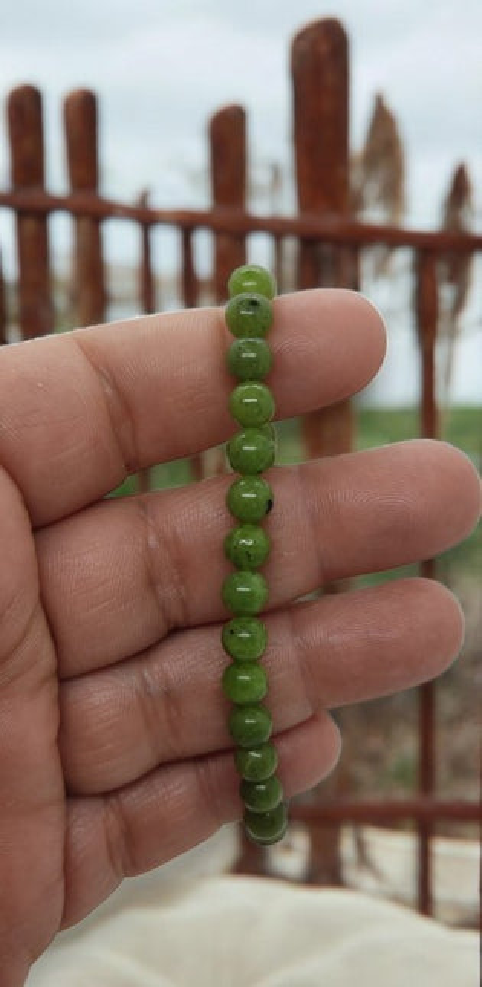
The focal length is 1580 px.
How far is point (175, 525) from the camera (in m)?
0.28
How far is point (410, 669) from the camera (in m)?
0.28
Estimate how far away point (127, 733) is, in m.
0.28
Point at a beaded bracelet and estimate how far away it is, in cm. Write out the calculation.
Pixel: (250, 554)
Edge pixels: (245, 265), (254, 839)
Size in the image = sqrt((254 - 245)^2 + (839 - 265)^2) = 574 px
True size: about 9.8 cm
Depth = focal length * true size / size in the image = 1580 * 9.8 / 574 = 27.0 cm
